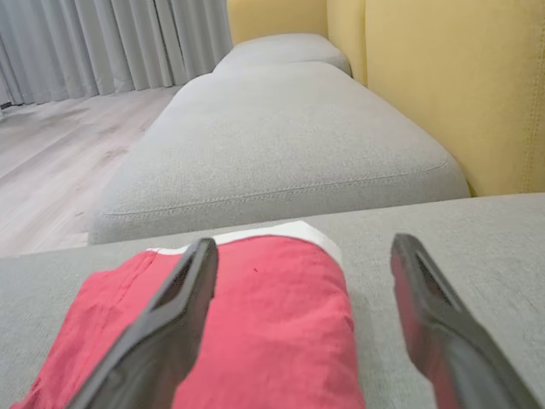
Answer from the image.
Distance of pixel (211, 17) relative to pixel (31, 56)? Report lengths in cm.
Around 148.9 centimetres, point to point.
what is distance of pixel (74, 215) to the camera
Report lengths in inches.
Looks like 57.9 inches.
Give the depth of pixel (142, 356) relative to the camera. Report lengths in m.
The camera is 0.075 metres from pixel (142, 356).
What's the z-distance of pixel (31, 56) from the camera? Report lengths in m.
Somewhere near 3.565 metres.
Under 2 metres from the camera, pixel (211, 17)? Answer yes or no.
No
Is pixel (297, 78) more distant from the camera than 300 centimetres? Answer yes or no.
No
